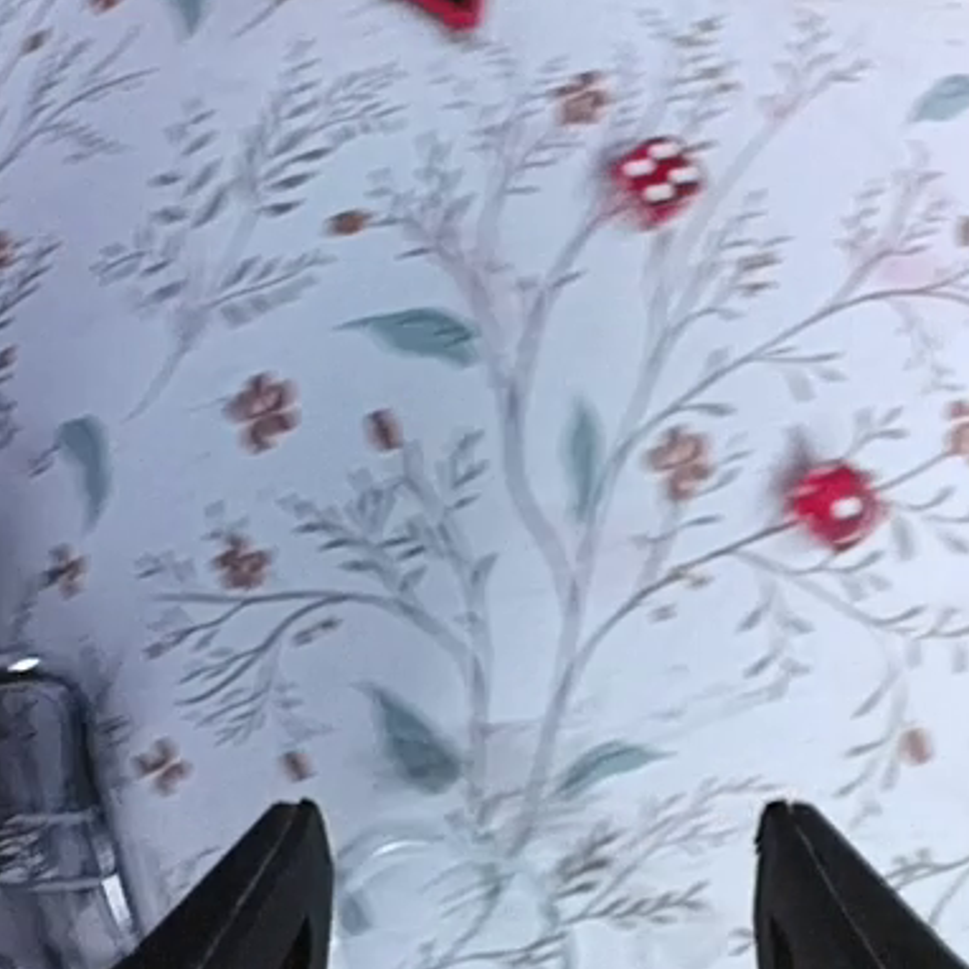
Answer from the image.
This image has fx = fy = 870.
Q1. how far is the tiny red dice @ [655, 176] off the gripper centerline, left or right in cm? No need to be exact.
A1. Right by 3 centimetres

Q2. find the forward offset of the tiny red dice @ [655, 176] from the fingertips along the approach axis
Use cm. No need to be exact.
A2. 14 centimetres

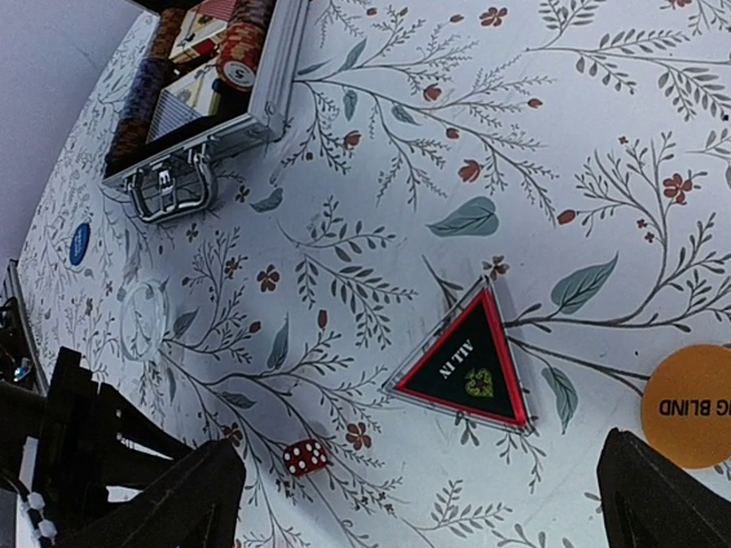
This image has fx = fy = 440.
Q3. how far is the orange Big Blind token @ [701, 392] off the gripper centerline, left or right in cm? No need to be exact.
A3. Right by 11 centimetres

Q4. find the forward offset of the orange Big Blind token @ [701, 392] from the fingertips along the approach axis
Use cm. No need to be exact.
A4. 4 centimetres

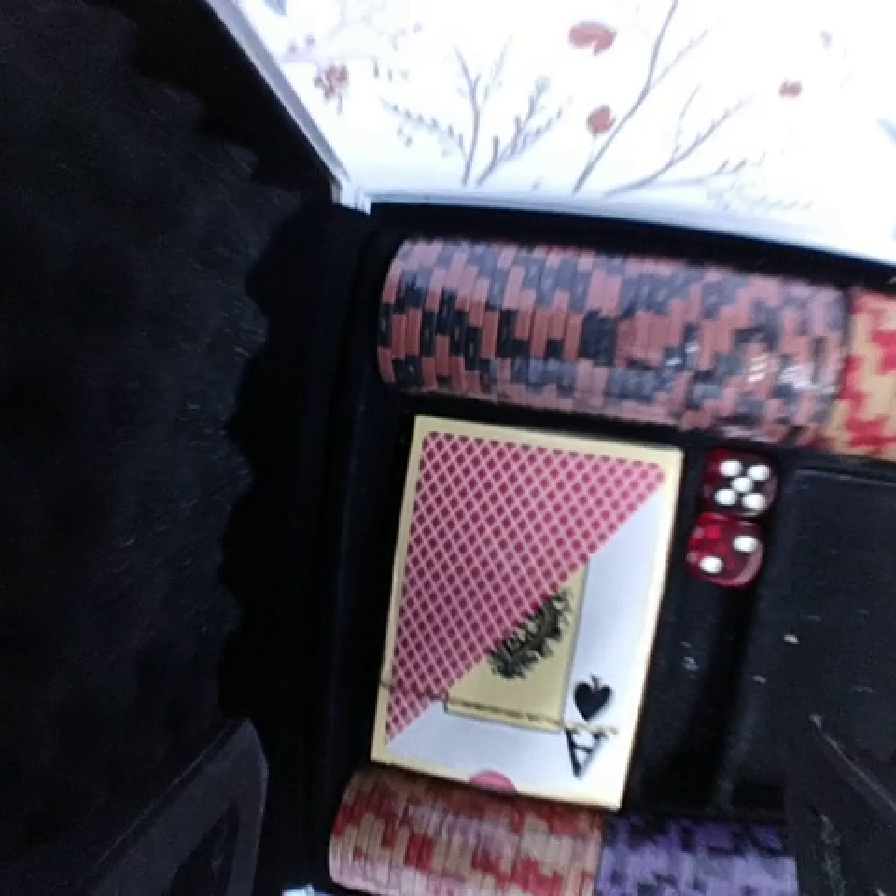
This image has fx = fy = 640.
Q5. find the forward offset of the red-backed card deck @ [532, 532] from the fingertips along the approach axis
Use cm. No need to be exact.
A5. 6 centimetres

